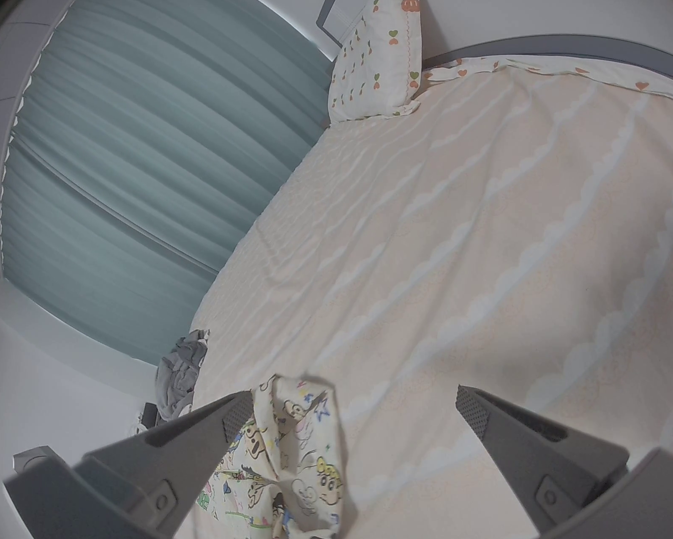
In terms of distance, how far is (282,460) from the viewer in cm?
19.9

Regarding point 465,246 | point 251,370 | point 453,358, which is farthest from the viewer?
point 251,370

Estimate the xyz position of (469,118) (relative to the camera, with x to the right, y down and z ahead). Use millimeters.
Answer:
(204, -242, 270)

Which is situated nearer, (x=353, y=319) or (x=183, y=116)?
(x=353, y=319)

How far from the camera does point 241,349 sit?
461 millimetres

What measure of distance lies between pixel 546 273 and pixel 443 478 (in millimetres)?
163

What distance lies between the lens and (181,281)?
1.595 m

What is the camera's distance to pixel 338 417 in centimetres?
19.1

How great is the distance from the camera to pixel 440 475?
102mm

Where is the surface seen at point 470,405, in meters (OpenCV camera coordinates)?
(0.055, 0.056, 0.071)

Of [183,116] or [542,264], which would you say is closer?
[542,264]

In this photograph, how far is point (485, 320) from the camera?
0.454 feet

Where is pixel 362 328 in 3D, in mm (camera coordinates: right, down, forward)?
(27, 62, 226)

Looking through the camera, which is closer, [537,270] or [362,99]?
[537,270]

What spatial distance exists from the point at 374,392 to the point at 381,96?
63.9 centimetres

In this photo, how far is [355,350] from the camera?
8.58 inches

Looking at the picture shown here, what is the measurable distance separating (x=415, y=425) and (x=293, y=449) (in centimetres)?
16.3

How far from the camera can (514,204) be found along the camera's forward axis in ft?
0.520

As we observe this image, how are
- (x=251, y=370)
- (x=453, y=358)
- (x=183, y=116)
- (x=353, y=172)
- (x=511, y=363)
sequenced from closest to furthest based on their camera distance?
(x=511, y=363) < (x=453, y=358) < (x=251, y=370) < (x=353, y=172) < (x=183, y=116)

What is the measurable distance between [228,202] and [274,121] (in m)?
0.624

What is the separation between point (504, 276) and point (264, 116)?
1551 millimetres

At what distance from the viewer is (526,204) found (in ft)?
0.491

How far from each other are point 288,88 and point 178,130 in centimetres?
73.9
